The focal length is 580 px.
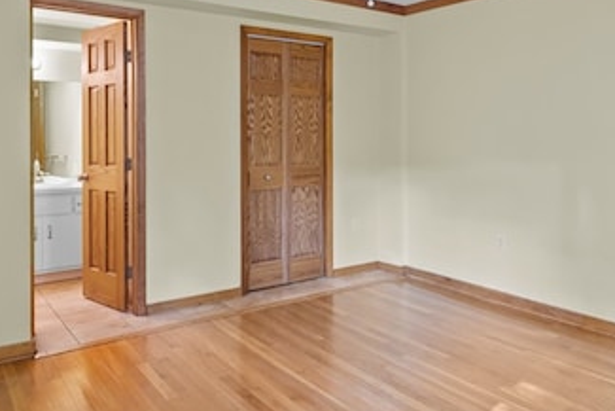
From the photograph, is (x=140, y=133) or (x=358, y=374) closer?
(x=358, y=374)

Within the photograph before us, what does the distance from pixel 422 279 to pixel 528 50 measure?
2.17 meters

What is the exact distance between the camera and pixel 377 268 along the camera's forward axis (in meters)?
5.51

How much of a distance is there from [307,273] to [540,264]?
2.00m

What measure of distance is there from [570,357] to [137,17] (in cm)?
355

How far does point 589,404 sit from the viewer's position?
8.96ft

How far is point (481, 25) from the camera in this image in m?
4.37

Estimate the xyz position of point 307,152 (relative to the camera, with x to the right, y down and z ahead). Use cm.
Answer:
(1, -47, 506)

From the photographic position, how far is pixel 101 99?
4.39m

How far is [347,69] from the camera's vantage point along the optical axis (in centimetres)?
514

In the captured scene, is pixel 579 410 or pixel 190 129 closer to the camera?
pixel 579 410

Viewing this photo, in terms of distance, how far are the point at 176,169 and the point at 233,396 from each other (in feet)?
6.29

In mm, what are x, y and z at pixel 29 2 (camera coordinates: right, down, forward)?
(-1582, -1164, 3347)

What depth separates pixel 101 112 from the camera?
439 cm

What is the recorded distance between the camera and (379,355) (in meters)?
3.44

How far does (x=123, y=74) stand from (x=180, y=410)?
2.39 metres

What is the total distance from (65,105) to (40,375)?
362cm

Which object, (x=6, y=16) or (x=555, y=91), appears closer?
(x=6, y=16)

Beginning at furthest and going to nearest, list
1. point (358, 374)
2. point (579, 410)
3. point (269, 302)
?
1. point (269, 302)
2. point (358, 374)
3. point (579, 410)

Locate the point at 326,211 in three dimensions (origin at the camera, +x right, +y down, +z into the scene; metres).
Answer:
(0.18, 0.04, 5.20)

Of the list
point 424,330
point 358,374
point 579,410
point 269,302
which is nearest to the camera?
point 579,410

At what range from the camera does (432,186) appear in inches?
196

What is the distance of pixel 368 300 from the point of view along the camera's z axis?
456 centimetres
